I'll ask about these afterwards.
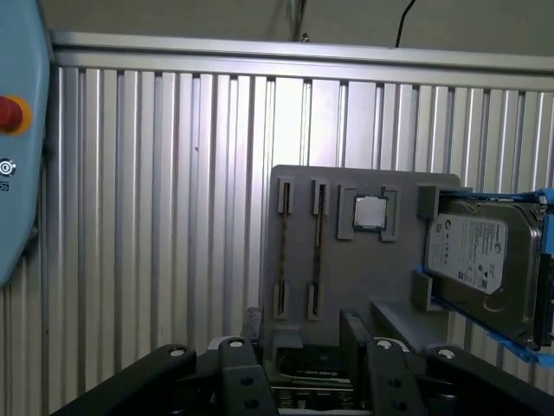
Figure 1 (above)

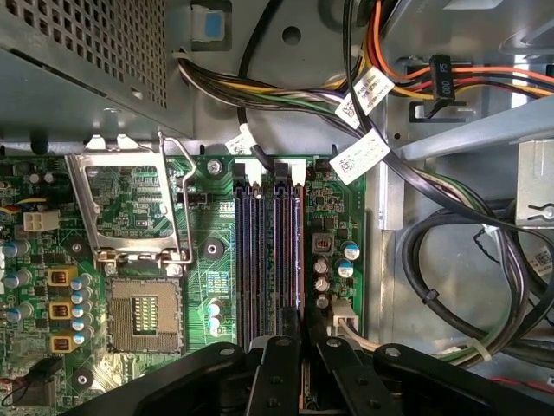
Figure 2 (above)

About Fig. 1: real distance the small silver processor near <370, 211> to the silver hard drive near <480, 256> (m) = 0.11
